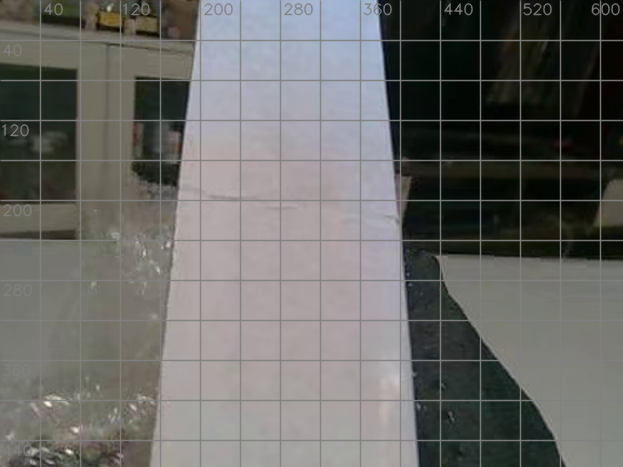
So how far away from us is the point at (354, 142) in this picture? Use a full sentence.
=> In this image, the depth of the point at (354, 142) is roughly 64 millimetres.
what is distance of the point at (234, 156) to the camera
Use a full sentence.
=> The distance from the camera to the point at (234, 156) is 62 millimetres.
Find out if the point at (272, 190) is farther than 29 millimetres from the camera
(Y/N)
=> Y.
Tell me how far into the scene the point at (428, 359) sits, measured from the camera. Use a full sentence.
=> The distance between the lens and the point at (428, 359) is 66 millimetres.
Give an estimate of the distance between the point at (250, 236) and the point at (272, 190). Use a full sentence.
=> The estimated distance from the point at (272, 190) to the point at (250, 236) is 5 millimetres.
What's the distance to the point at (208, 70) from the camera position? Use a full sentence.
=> From where the picture was taken, the point at (208, 70) is about 65 millimetres away.
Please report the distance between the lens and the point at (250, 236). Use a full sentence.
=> The camera sees the point at (250, 236) at a depth of 60 millimetres.
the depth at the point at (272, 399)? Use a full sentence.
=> The camera sees the point at (272, 399) at a depth of 64 millimetres.
